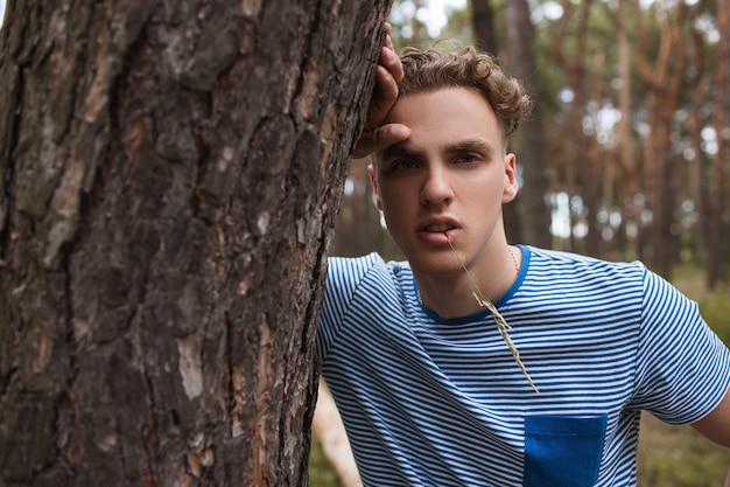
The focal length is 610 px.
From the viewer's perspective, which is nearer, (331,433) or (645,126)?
(331,433)

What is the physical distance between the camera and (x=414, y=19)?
677 inches

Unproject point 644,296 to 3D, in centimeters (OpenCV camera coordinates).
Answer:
(85, 16, 186)

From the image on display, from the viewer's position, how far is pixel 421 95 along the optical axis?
1.92m

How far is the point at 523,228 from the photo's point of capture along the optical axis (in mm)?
6520

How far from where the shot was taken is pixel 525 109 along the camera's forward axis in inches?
90.5

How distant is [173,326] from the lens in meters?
1.10

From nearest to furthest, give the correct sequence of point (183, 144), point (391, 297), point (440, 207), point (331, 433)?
point (183, 144)
point (440, 207)
point (391, 297)
point (331, 433)

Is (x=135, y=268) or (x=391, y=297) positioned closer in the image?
(x=135, y=268)

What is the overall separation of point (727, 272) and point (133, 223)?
23.5 m

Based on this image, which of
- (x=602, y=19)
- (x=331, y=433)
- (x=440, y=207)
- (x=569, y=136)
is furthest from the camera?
(x=569, y=136)

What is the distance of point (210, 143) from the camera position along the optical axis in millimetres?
1067

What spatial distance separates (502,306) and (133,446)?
1284mm

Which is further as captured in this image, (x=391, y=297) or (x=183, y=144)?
(x=391, y=297)

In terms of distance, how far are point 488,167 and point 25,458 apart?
4.78 feet

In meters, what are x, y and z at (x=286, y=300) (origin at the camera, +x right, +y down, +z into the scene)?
(-0.16, 0.12, 1.27)

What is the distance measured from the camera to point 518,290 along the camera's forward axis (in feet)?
6.71

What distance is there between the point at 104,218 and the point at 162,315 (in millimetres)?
196

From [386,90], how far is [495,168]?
558 mm

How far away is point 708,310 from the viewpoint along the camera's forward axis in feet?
28.2

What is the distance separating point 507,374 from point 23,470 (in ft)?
4.47

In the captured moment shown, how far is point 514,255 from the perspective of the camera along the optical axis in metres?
2.21

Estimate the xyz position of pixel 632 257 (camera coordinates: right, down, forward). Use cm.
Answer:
(1097, 57, 2508)
